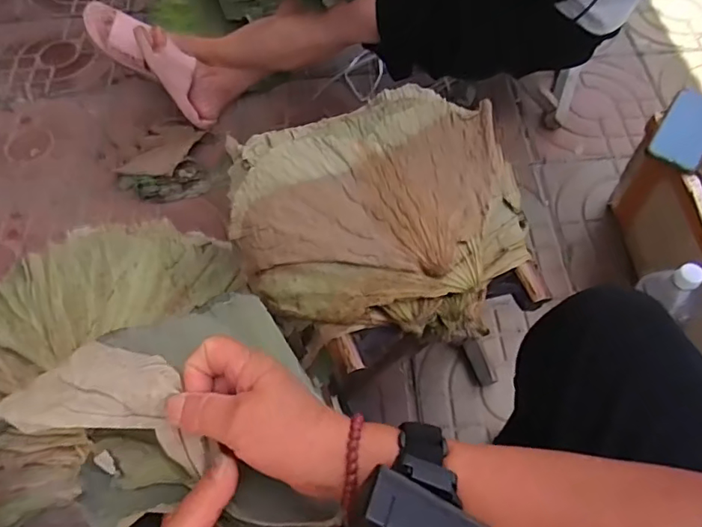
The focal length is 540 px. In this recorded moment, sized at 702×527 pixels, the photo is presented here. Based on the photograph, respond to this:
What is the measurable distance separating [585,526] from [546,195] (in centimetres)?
92.9

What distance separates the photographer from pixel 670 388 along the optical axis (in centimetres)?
45.8

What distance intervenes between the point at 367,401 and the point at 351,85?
2.510 feet

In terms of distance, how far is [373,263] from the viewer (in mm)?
585

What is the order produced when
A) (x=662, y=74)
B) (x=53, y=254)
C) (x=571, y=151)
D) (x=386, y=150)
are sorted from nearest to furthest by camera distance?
(x=386, y=150) → (x=53, y=254) → (x=571, y=151) → (x=662, y=74)

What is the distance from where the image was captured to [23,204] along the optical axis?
1.122 metres

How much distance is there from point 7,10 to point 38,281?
110.8 centimetres

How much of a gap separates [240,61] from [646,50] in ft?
3.197

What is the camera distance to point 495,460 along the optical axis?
11.70 inches

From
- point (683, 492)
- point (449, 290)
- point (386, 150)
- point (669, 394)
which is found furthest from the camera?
point (386, 150)

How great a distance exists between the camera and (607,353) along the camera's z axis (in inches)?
19.33

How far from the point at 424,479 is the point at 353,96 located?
1067 millimetres

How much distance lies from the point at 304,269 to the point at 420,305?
133mm

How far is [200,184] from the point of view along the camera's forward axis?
113.8 centimetres

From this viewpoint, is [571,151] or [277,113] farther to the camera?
[277,113]

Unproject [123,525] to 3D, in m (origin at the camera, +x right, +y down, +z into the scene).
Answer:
(-0.142, 0.164, 0.336)

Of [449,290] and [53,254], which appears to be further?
[53,254]

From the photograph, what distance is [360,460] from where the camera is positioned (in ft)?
0.980

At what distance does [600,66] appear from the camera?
127.1 cm

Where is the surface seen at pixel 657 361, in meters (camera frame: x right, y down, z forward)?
(0.267, 0.086, 0.467)

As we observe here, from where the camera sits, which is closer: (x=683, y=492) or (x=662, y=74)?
(x=683, y=492)

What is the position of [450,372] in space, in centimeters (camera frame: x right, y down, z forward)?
(16.7, 18.2, 89.4)

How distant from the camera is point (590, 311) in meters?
0.509
